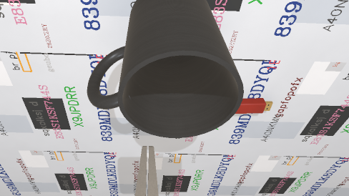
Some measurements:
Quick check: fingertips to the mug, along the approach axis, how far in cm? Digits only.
8.4
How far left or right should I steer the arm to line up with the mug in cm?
right by 2.1
